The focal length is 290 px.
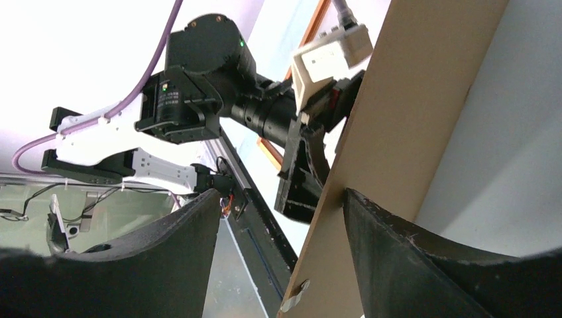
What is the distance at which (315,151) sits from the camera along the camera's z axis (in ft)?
0.693

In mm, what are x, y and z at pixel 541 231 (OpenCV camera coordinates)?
(259, 71, 282)

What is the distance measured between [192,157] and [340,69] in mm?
935

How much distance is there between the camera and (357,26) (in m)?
0.202

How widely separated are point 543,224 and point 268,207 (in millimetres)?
490

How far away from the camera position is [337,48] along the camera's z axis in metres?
0.204

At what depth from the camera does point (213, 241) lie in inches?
5.17

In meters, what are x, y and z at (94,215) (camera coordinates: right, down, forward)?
(-0.675, 0.198, 1.010)

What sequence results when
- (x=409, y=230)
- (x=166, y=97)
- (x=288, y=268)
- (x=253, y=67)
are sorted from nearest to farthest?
(x=409, y=230) → (x=253, y=67) → (x=166, y=97) → (x=288, y=268)

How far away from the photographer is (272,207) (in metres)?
0.649

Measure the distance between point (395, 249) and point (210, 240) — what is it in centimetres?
7.8

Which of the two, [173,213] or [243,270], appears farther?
[243,270]

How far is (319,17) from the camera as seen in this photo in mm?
592

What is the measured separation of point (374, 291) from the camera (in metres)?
0.100

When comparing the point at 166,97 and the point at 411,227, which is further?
the point at 166,97

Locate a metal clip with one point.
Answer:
(295, 296)

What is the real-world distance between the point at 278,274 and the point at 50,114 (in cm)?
76.0

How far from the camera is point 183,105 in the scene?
293 millimetres
